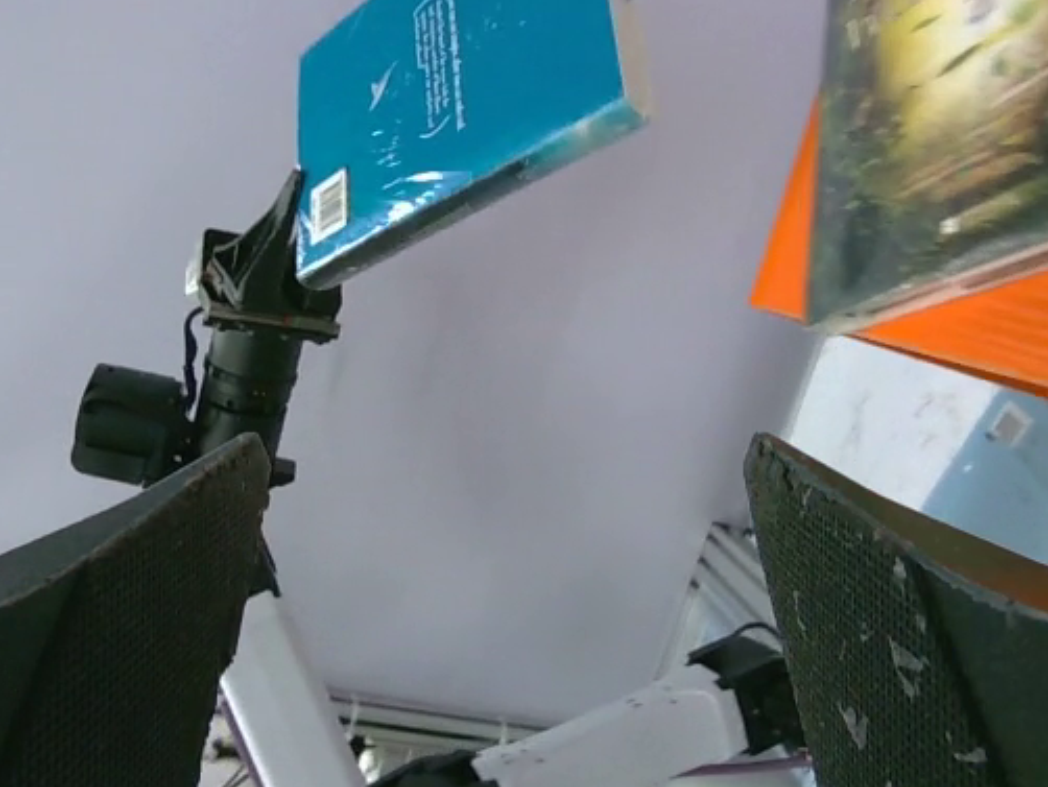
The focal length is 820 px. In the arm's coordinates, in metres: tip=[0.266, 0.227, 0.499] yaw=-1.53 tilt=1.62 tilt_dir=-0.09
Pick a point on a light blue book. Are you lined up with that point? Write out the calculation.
Light blue book: pixel (408, 140)
Where the gripper would land if lowered vertically: (1036, 584)
Offset right in the image ≈ -0.094 m
Offset up in the image ≈ 0.264 m
Image right, in the arm's axes = (cos(yaw), sin(yaw)) = (cos(-1.53), sin(-1.53)) = (0.041, -0.999)
Image up, in the arm's axes = (-sin(yaw), cos(yaw)) = (0.999, 0.041)
Move = offset right × image right + offset up × image up = -0.094 × (0.041, -0.999) + 0.264 × (0.999, 0.041) = (0.260, 0.105) m
New position = tip + move = (0.266, 0.227) + (0.260, 0.105) = (0.526, 0.332) m
Distance to move = √(0.260² + 0.105²) = 0.280 m
Lined up (within 0.02 m)? 0.280 ≥ 0.02, so no
